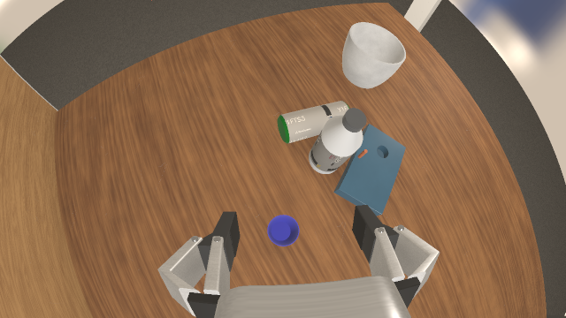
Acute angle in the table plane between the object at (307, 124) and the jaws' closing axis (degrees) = 17
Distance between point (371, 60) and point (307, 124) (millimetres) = 185
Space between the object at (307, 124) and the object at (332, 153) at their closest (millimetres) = 10
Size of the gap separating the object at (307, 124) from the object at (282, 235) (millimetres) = 129
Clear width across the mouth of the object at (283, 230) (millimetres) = 45
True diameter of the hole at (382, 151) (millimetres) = 27
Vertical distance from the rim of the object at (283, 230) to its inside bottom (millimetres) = 41
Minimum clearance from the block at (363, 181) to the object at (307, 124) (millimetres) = 33
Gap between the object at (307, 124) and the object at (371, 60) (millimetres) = 83
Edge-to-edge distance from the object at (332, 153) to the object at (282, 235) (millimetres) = 102
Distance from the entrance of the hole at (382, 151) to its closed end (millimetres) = 19
